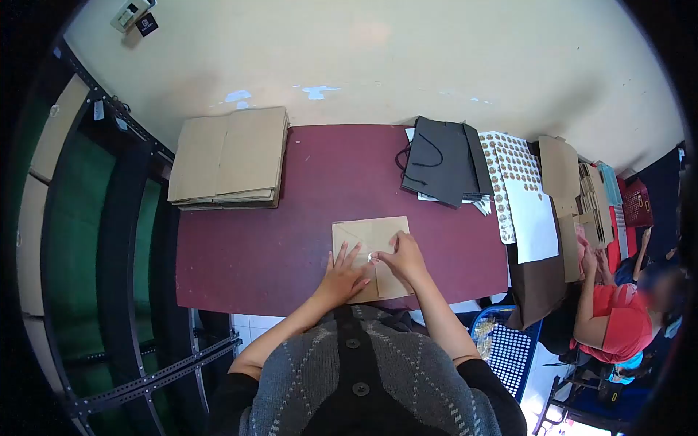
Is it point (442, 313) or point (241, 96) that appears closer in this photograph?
point (442, 313)

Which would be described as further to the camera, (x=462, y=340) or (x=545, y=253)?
(x=545, y=253)

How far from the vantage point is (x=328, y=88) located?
0.592m

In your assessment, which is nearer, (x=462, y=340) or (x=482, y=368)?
(x=482, y=368)

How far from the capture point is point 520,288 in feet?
1.984

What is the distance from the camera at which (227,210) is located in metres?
0.671

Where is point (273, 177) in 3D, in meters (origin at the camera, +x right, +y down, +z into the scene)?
(-0.199, -0.107, 0.561)

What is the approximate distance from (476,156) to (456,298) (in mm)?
503

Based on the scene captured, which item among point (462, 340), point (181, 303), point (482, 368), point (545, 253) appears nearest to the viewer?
point (482, 368)

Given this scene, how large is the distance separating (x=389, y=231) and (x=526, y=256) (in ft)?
1.803

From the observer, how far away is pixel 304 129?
2.485ft

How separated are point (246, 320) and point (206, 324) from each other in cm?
30.6

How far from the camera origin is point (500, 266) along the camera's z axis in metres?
0.656

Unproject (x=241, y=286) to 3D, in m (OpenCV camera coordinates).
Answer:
(-0.331, 0.210, 0.607)

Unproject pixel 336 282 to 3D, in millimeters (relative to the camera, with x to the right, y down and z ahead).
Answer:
(-28, 148, 496)

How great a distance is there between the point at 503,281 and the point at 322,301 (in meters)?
0.652

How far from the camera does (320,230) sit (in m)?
0.679

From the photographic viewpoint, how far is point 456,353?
0.353m

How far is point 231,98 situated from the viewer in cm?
56.7

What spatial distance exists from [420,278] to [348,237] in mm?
208

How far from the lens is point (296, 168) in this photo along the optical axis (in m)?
0.723

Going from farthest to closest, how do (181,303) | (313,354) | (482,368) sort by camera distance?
(181,303)
(482,368)
(313,354)

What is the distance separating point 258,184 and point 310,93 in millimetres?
321
